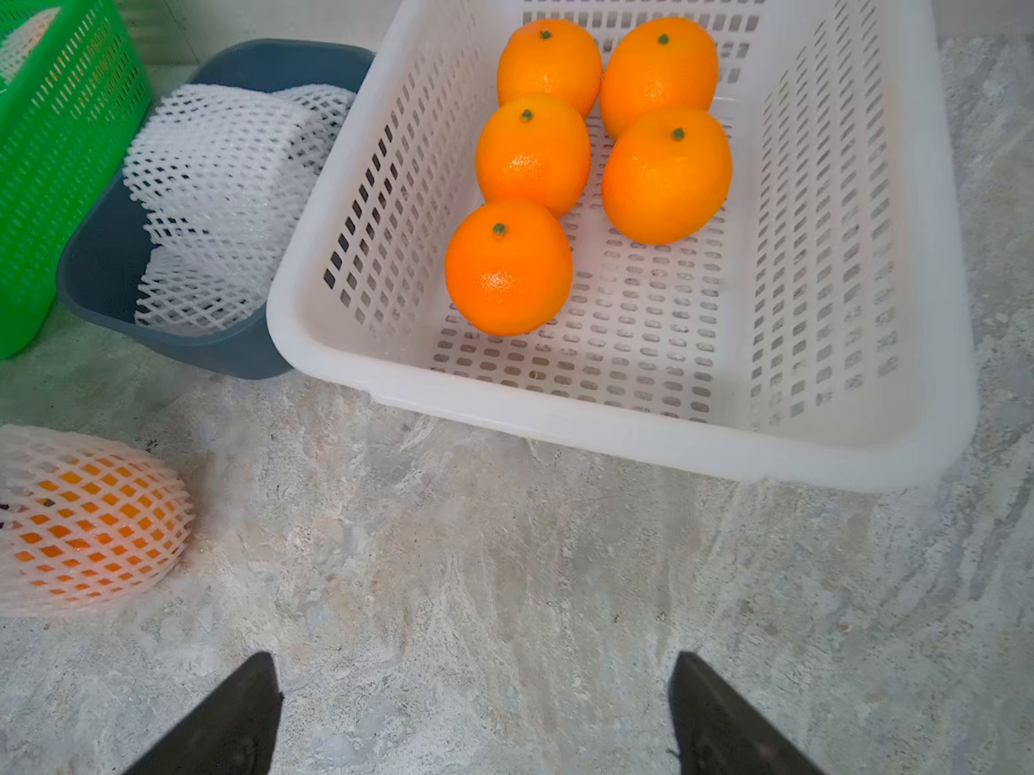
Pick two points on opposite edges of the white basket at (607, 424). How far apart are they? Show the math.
Real size ≈ 27.2 cm
Edge pixels: (289, 246), (961, 246)
Size in the image = 961 − 289 = 672 px
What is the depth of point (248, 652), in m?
0.250
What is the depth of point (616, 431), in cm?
16.1
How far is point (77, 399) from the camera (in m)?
0.329
